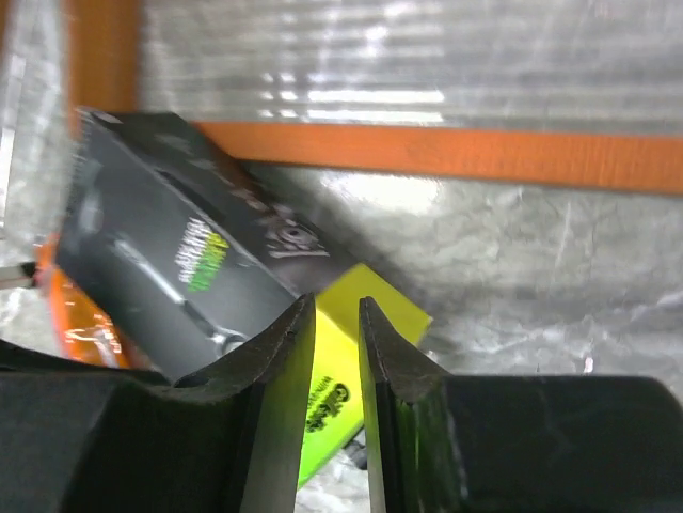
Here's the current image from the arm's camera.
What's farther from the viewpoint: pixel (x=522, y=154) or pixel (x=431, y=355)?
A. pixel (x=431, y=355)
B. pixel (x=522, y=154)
A. pixel (x=431, y=355)

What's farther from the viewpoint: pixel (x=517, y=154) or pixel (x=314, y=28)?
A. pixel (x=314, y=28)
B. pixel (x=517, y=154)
A. pixel (x=314, y=28)

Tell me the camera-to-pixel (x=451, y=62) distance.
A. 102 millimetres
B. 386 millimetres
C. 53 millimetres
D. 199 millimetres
D. 199 millimetres

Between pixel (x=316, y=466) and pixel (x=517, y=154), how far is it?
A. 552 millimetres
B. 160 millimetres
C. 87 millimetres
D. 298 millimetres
B. 160 millimetres

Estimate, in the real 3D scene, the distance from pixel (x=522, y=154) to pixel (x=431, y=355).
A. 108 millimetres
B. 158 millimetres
A. 108 millimetres

